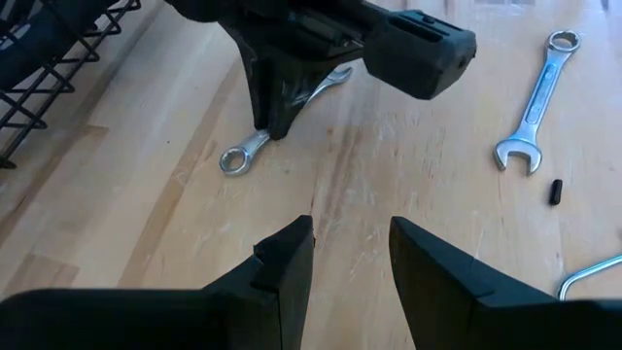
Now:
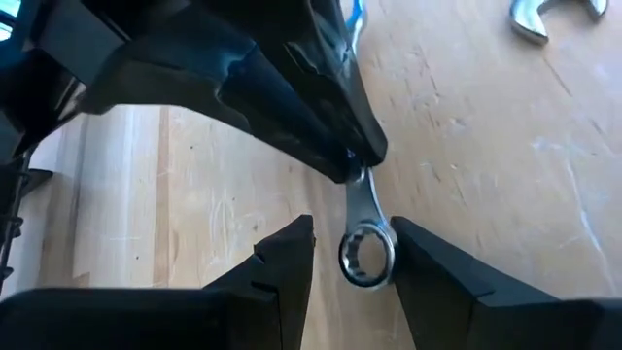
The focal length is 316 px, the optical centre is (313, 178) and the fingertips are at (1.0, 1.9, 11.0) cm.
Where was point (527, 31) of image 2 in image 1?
[498, 160]
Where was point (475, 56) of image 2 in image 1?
[469, 156]
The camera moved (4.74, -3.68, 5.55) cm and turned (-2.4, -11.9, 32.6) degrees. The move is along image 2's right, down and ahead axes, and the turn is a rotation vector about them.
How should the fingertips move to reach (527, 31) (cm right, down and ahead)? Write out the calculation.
Match in image 1: (498, 160)
Lens distortion: small
With the camera's turn undone = (498, 160) rotated by (2.4, 11.9, -32.6) degrees = (547, 10)
Disparity in y = 10 - 31 = -21 px
Pixels from centre = 10 - 178 = -168 px
Depth = (focal length × move down - pixels from centre × move ahead) / disparity = (316 × (-3.68) - (-168) × 5.55) / (-21) = (-1162.88 - (-932.4)) / (-21) = -230.48 / (-21) = 11.0 cm
Right of the camera = (x - centre x) × depth / focal length = (527 - 313) × 11.0 / 316 = 7.4 cm
Down from the camera = (y - centre y) × depth / focal length = (31 - 178) × 11.0 / 316 = -5.1 cm
Offset = (right, down, depth) - fingertips = (7.4, -5.1, 11.0) - (1.0, 1.9, 11.0) = (6.4, -7.0, 0.0) cm
Between the fingers? no
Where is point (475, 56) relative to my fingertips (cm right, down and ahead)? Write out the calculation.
Match in image 1: (469, 156)
Lens distortion: small
With the camera's turn undone = (469, 156) rotated by (2.4, 11.9, -32.6) degrees = (512, 28)
Disparity in x = 512 - 475 = 37 px
Pixels from centre = 512 - 313 = 199 px
Depth = (focal length × move right - pixels from centre × move ahead) / disparity = (316 × 4.74 - 199 × 5.55) / 37 = (1497.84 - 1104.45) / 37 = 393.39 / 37 = 10.6 cm
Right of the camera = (x - centre x) × depth / focal length = (475 - 313) × 10.6 / 316 = 5.4 cm
Down from the camera = (y - centre y) × depth / focal length = (56 - 178) × 10.6 / 316 = -4.1 cm
Offset = (right, down, depth) - fingertips = (5.4, -4.1, 10.6) - (1.0, 1.9, 11.0) = (4.4, -6.0, -0.4) cm
Between the fingers? no
